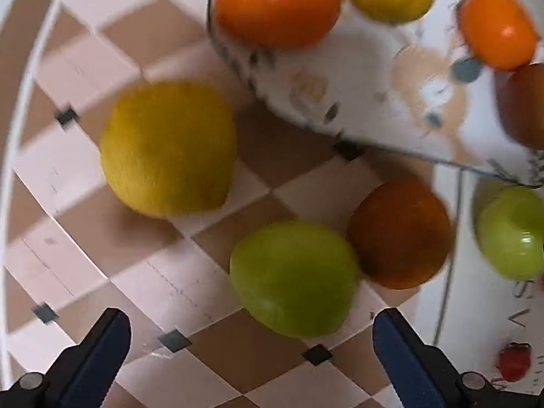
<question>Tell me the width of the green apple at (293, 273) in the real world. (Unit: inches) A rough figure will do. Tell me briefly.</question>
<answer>Approximately 2 inches.</answer>
